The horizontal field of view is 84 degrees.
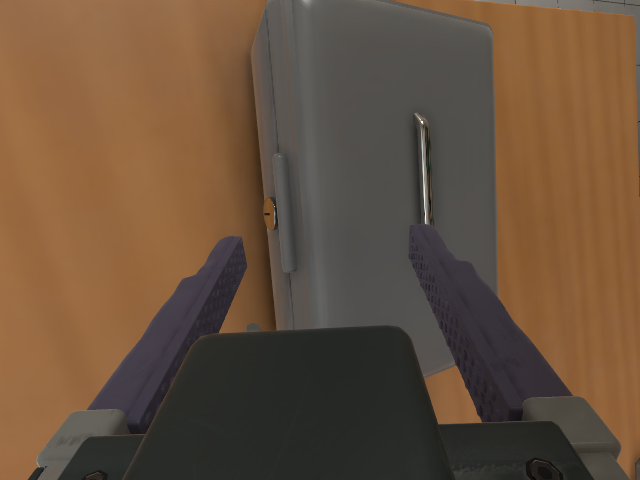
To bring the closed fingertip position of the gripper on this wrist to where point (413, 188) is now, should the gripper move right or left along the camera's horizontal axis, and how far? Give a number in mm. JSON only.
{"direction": "right", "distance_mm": 57}

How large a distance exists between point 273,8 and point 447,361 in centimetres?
24.9

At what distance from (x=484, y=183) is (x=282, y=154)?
0.491 ft

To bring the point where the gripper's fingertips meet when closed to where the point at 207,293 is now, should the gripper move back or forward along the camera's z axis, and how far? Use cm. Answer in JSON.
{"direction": "back", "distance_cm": 4.6}

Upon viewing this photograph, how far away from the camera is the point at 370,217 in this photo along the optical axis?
21.0cm

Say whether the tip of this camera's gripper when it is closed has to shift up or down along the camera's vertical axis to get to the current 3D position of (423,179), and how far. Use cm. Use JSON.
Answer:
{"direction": "up", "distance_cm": 4.0}

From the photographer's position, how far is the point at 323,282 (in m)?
0.20

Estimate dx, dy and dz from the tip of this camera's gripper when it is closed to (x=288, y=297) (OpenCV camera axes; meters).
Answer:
(-0.023, 0.034, 0.058)

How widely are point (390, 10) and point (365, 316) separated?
182 millimetres

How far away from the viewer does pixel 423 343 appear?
9.32 inches

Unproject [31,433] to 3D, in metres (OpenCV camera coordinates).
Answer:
(-0.170, 0.114, 0.208)

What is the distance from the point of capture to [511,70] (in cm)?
38.4

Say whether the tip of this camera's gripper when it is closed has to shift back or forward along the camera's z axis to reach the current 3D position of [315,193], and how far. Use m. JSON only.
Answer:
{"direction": "forward", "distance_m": 0.026}

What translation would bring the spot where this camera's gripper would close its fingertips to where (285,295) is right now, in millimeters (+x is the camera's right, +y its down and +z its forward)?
(-26, 34, 65)

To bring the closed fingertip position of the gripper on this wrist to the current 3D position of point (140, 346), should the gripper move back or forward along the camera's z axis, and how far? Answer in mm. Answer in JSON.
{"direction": "back", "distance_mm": 70}

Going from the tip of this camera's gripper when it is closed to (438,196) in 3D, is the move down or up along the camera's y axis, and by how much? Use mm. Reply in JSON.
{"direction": "up", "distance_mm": 32}

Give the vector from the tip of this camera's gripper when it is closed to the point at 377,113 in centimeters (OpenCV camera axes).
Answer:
(3.1, -7.7, 3.9)

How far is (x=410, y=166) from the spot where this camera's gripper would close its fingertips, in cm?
9.0

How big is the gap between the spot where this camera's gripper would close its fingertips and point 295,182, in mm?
49

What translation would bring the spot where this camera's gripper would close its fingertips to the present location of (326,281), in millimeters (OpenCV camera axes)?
(1, 21, 31)
